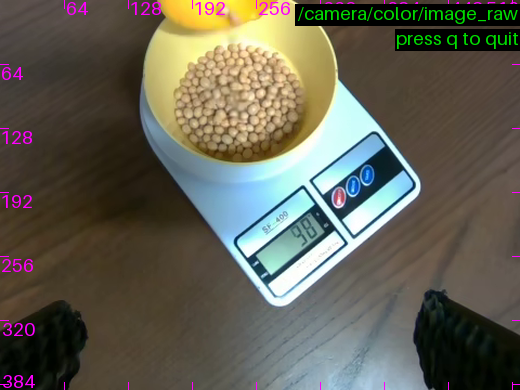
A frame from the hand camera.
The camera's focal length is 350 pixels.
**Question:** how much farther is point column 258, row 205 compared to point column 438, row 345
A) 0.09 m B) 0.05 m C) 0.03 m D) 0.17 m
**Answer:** D)

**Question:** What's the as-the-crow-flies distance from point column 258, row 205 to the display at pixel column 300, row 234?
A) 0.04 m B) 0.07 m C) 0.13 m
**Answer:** A)

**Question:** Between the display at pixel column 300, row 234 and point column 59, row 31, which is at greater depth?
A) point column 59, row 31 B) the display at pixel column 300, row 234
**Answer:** A)

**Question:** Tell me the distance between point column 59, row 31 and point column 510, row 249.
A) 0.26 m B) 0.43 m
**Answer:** B)

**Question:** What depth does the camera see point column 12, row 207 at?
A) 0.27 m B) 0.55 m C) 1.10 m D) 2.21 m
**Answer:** A)

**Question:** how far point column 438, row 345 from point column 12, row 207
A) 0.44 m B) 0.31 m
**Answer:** B)

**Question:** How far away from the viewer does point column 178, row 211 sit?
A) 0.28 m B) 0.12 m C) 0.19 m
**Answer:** A)

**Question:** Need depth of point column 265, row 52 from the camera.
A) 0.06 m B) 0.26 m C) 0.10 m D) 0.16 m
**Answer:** B)

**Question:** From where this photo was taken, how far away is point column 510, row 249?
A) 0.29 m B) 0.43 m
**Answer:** A)

